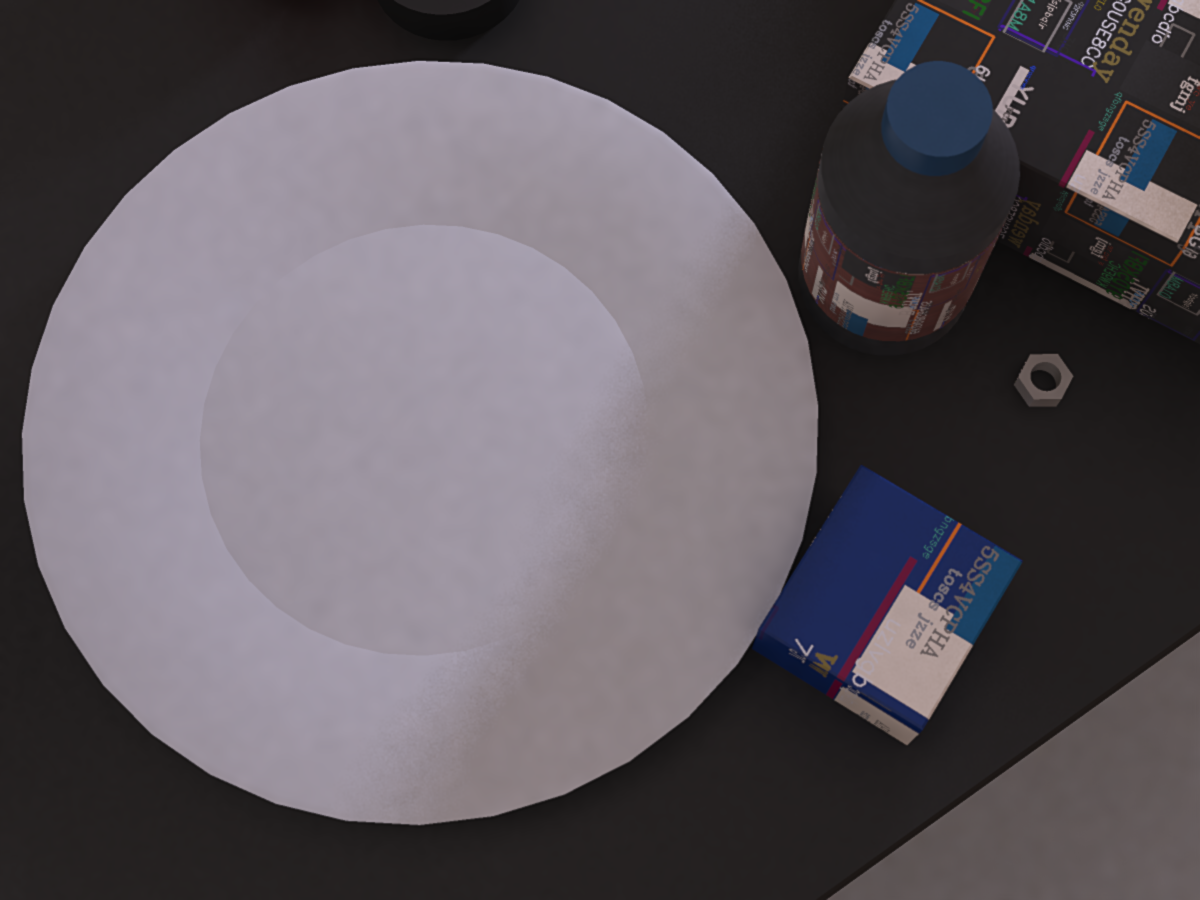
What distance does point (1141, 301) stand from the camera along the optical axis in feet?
2.099

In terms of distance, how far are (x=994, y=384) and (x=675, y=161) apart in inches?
5.27

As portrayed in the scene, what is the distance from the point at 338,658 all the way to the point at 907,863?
2.317 ft

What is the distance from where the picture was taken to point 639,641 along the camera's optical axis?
0.608 m

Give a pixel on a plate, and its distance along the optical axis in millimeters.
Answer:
(420,442), 637 millimeters

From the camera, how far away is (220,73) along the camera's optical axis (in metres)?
0.683

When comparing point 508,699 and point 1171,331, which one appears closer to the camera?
point 508,699

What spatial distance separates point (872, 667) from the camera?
579mm

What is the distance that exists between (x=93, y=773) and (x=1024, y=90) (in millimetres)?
376

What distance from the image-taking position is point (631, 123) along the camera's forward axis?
2.142 feet

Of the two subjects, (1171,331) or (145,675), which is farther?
(1171,331)

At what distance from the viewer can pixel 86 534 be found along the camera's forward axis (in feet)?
2.031

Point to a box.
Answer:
[885,605]

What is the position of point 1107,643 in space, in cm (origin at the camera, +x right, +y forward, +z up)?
(16.7, 61.7, -6.4)

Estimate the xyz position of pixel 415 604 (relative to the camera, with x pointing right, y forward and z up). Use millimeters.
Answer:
(-61, 622, -51)

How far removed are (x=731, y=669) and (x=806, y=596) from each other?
35mm

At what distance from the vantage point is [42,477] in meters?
0.622

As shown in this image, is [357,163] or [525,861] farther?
[357,163]

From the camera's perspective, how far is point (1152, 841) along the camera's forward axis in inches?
48.37
